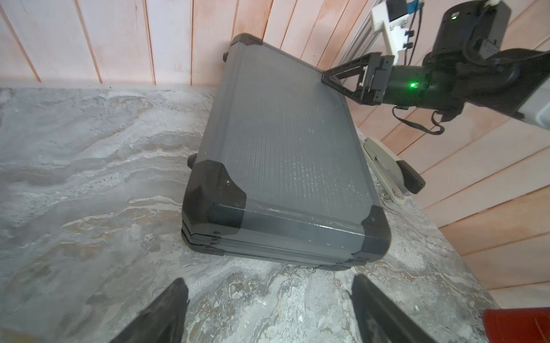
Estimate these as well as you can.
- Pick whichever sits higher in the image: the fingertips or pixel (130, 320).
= the fingertips
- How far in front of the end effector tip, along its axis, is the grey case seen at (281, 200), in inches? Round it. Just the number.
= 3
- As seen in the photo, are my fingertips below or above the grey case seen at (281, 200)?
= below
